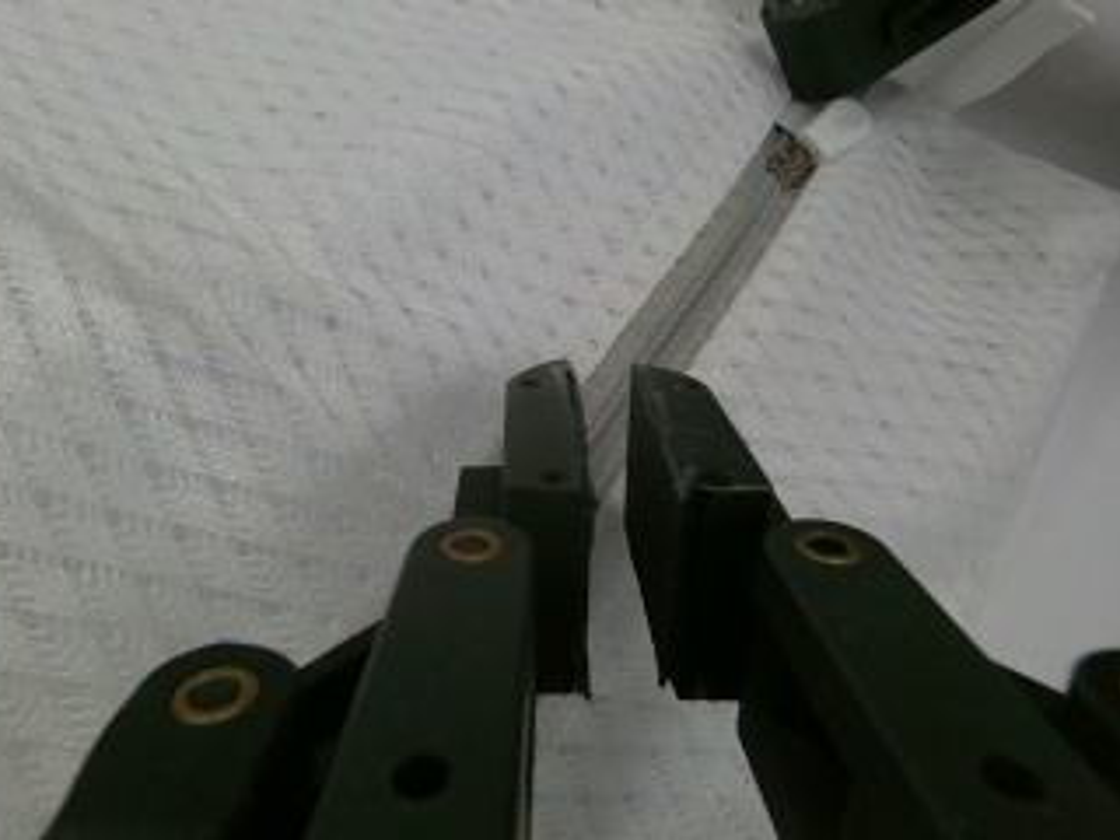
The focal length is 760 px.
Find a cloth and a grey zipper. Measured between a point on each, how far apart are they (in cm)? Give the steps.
Cloth: pixel (197, 236), depth ≈ 10.7 cm
Grey zipper: pixel (666, 334), depth ≈ 12.3 cm
Offset in the image plane ≈ 7.1 cm
Depth offset = 12.3 - 10.7 = 1.6 cm
Total distance = √(offset in the image plane² + depth offset²) = √(7.1² + 1.6²) = 7.3 cm
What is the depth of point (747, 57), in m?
0.16
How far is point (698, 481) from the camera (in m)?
0.07
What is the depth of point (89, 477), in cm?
9.4
